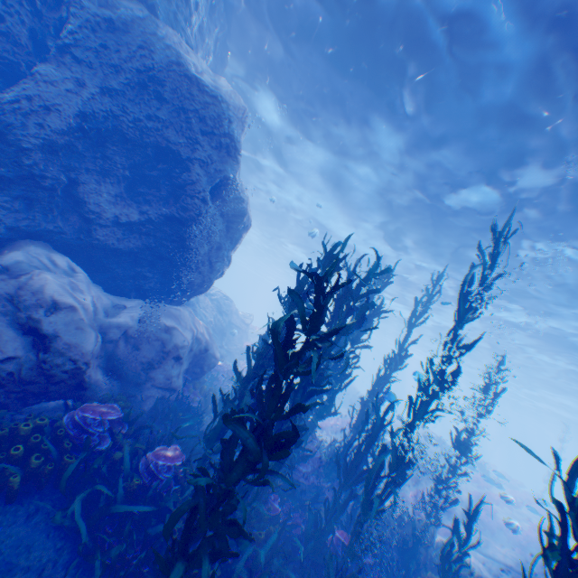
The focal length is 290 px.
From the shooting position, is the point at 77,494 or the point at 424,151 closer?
the point at 77,494

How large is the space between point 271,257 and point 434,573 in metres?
41.9

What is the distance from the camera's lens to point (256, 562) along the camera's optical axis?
512cm

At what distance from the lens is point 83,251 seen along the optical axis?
7996 mm

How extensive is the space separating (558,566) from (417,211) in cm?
1386

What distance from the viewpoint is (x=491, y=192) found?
35.6ft

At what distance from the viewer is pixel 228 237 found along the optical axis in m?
10.3

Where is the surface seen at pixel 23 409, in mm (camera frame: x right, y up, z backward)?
(-5510, -2506, -6008)

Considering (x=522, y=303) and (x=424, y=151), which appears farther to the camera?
(x=522, y=303)

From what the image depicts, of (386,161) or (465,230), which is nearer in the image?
(386,161)

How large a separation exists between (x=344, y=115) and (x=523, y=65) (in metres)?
5.72

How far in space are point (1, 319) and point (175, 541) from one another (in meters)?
5.10

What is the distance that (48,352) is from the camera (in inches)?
214

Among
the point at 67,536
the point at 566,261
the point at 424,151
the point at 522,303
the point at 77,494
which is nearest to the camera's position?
the point at 67,536

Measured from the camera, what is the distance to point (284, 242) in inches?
1332

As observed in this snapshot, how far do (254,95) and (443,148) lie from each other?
8.46 metres

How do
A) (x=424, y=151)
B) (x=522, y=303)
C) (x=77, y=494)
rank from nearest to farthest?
(x=77, y=494)
(x=424, y=151)
(x=522, y=303)

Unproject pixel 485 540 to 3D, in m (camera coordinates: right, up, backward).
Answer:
(9.44, -12.09, -13.89)

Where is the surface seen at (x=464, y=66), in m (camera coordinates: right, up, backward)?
(4.58, 5.81, -7.54)

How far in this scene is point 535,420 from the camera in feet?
177

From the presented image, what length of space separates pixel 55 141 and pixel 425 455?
2553 cm

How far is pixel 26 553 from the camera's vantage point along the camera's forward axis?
4.12m

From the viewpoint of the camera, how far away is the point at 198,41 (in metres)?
9.34
